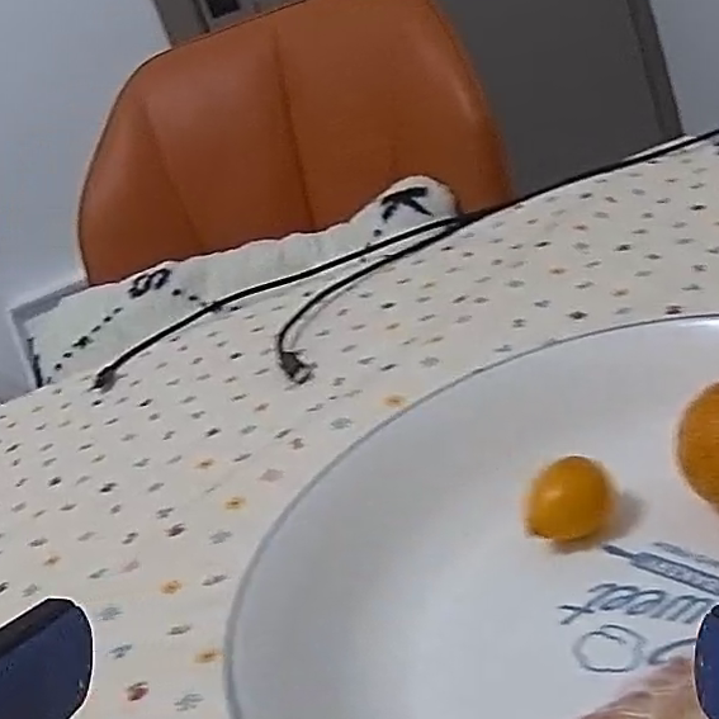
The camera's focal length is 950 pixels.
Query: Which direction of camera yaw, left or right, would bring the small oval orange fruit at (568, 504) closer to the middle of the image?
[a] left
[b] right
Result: b
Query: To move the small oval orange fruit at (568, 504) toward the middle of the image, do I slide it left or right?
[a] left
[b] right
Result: a
